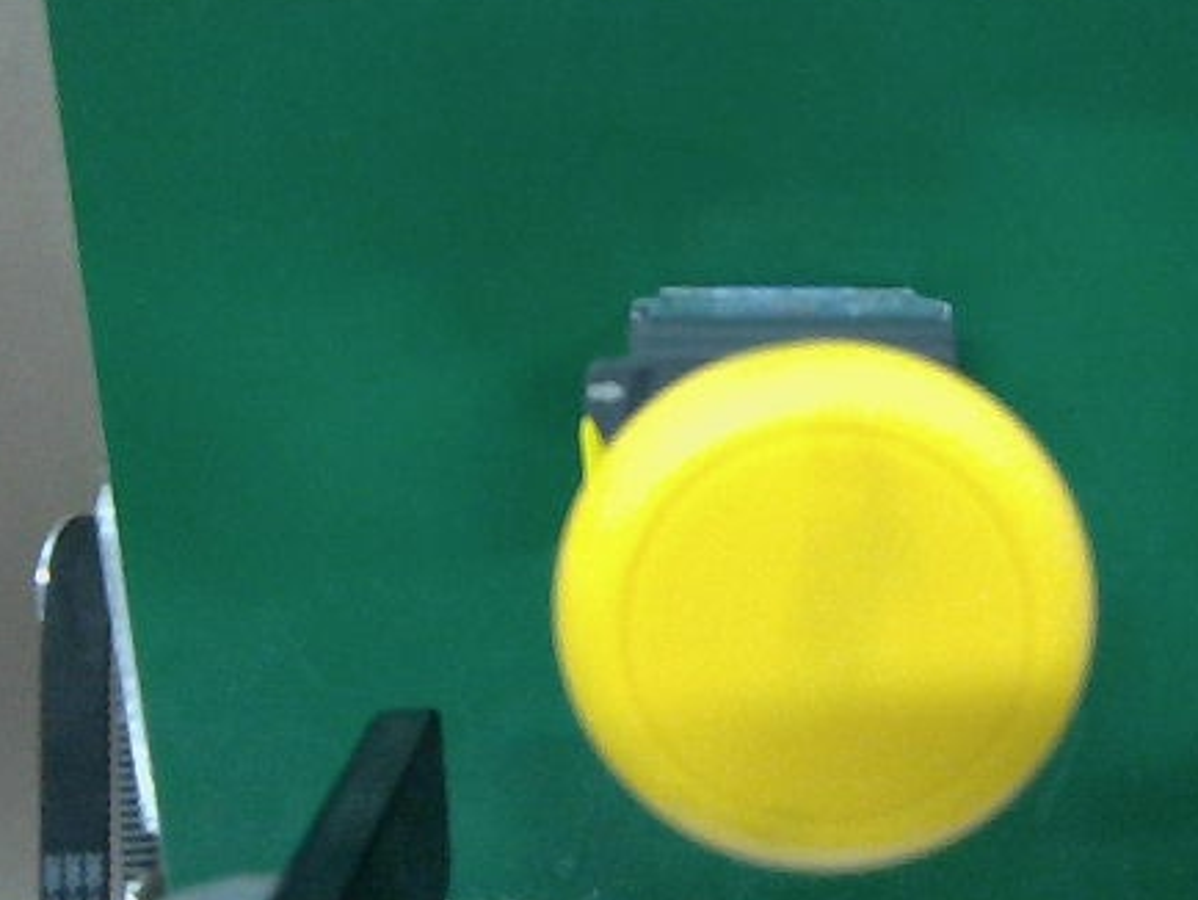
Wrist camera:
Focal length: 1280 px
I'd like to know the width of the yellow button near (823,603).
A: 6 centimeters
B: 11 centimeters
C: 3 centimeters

A

